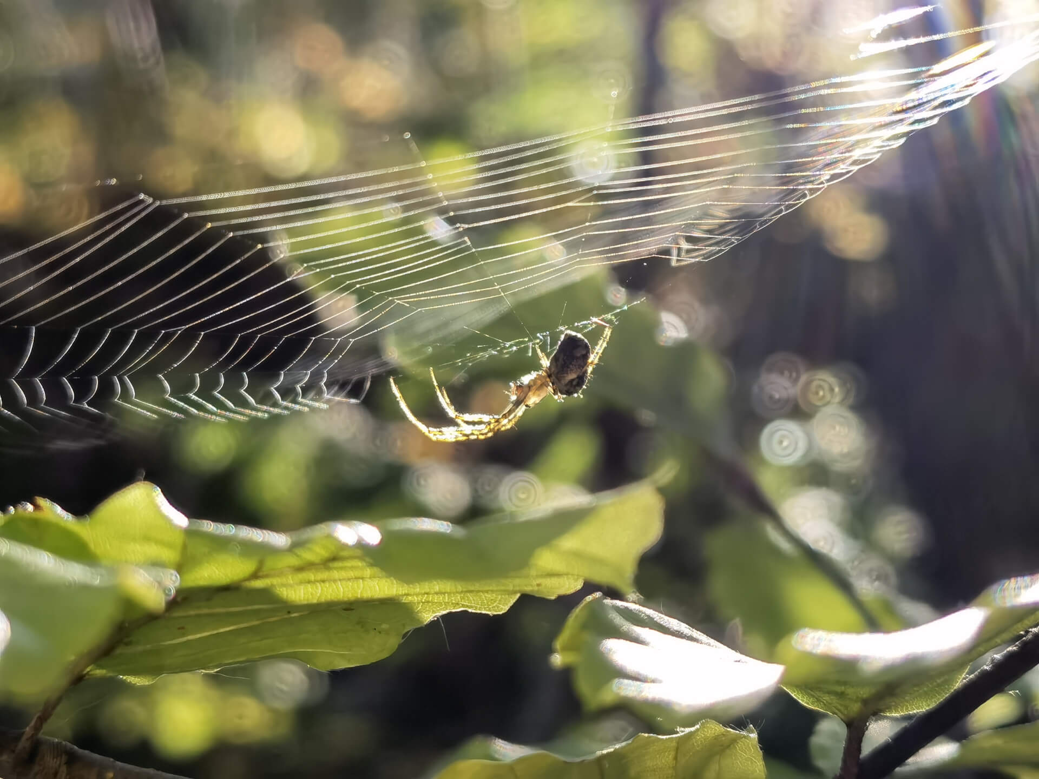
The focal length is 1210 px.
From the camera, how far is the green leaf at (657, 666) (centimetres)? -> 12.8 cm.
